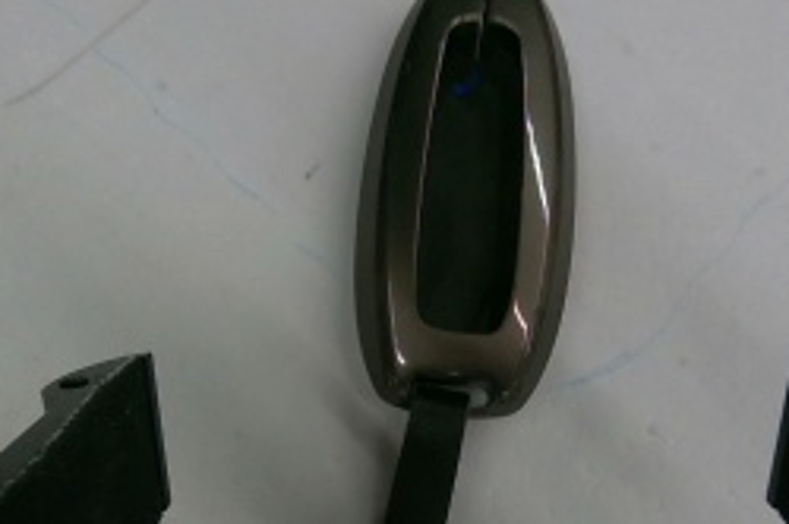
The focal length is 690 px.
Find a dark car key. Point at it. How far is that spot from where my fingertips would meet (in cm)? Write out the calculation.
Where the fingertips would meet: pixel (448, 396), depth ≈ 11.2 cm
Dark car key: pixel (468, 200), depth ≈ 12.6 cm
Forward = object depth − fingertip depth = 12.6 − 11.2 = 1.4 cm
Right of the fingertips ≈ 0.5 cm
Down from the fingertips ≈ -3.5 cm
Total distance = √(forward² + right² + down²) = √(1.4² + 0.5² + (-3.5)²) = 3.8 cm
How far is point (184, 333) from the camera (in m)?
0.14
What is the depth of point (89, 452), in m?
0.08
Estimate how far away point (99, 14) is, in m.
0.15
